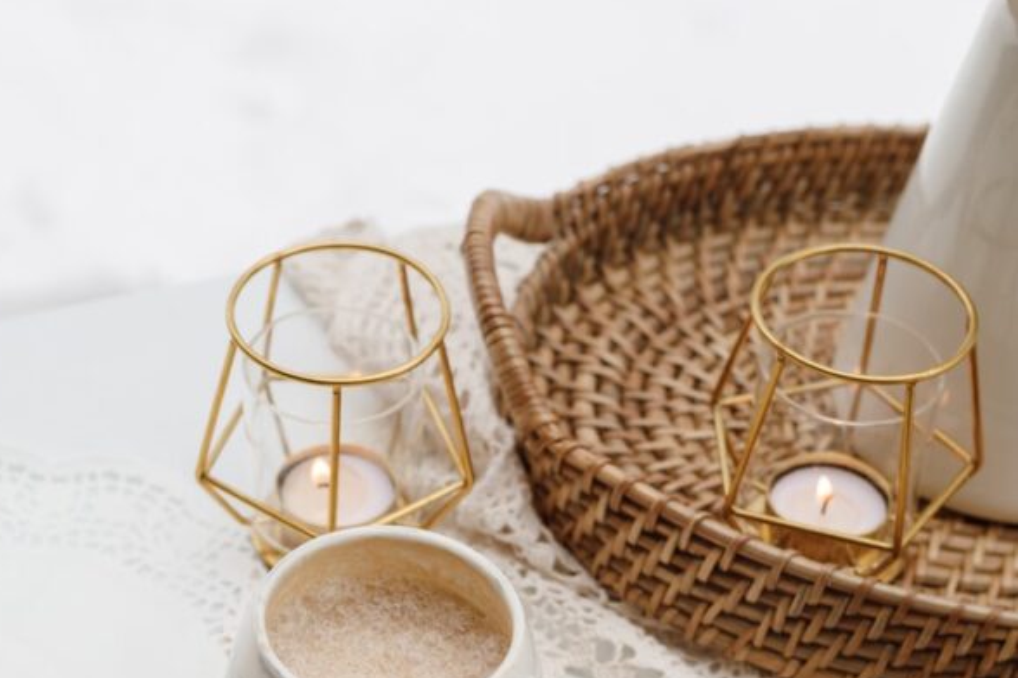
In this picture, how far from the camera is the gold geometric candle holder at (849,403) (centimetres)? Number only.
91.8
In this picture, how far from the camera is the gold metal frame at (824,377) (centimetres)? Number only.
92.8
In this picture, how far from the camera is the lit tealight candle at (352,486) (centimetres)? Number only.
88.3
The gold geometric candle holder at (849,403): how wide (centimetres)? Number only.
8.5
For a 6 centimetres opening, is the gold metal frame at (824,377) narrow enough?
no
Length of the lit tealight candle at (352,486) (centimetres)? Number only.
3.7
